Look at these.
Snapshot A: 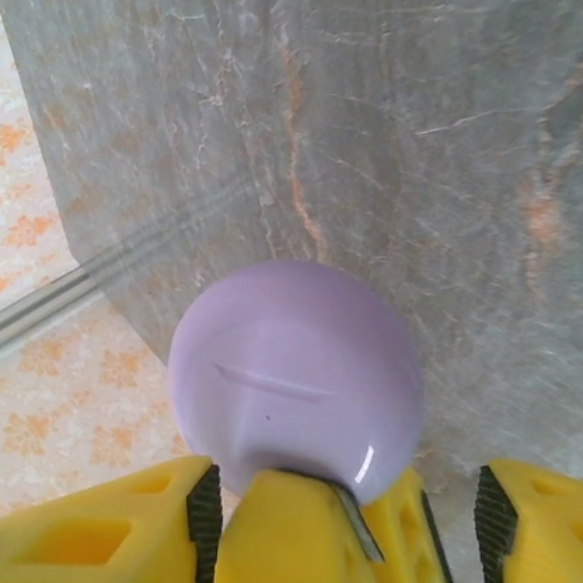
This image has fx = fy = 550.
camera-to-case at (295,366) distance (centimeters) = 9.6
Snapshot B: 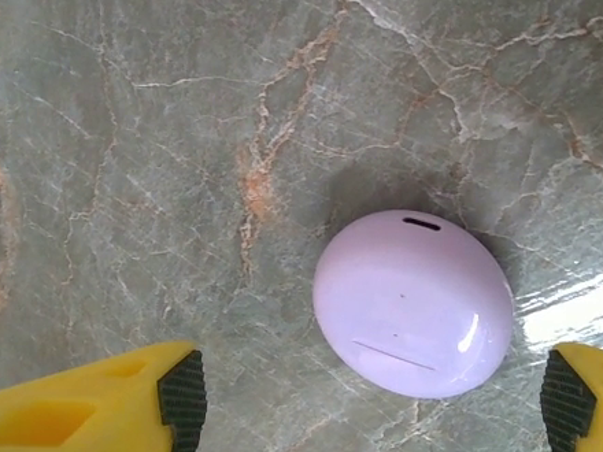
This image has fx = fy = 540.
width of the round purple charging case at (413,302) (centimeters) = 4.8
